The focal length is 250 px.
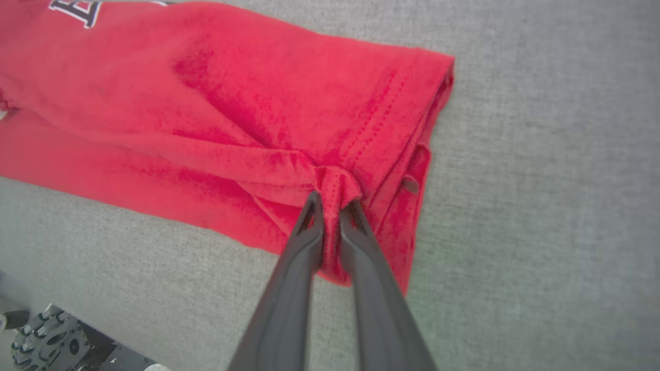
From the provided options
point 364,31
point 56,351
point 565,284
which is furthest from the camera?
point 56,351

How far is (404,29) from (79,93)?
0.660ft

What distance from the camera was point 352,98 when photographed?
0.115 meters

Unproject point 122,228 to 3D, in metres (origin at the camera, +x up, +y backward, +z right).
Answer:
(-0.028, -0.151, -0.126)

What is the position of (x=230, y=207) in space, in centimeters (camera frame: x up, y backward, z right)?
(-1.3, -13.1, -5.1)

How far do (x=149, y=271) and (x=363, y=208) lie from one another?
13.2 centimetres

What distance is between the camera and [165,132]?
0.137 meters

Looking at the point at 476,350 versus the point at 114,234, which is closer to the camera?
the point at 476,350

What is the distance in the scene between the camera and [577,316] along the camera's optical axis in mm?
92

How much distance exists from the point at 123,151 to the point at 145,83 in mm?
45

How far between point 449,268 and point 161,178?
15.6 cm

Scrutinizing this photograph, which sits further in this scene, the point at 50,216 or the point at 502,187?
the point at 50,216

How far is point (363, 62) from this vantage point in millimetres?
115

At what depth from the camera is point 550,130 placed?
101 mm

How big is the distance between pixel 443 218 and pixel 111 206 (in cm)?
19.3

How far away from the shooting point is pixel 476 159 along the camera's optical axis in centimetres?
10.6

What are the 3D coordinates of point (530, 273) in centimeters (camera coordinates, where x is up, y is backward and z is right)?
(-3.6, -9.8, 8.1)

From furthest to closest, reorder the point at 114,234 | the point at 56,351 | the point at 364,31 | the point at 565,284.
the point at 56,351
the point at 114,234
the point at 364,31
the point at 565,284

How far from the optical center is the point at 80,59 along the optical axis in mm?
159

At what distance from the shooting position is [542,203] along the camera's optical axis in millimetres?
99

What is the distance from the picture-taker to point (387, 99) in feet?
0.361

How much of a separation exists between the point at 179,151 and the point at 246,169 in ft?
0.136
